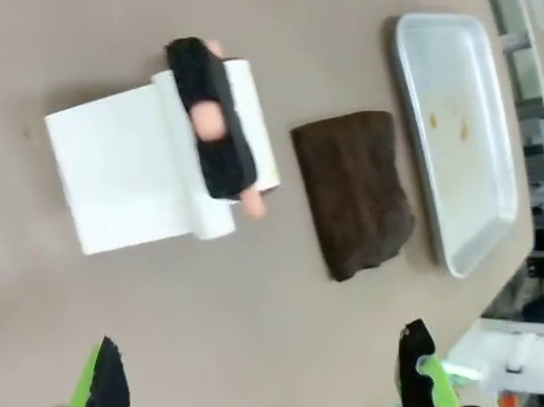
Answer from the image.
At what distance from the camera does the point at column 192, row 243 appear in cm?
approx. 39.8 cm
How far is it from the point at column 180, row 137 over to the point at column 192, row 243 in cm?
approx. 12.4 cm
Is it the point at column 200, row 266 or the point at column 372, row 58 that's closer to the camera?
the point at column 200, row 266
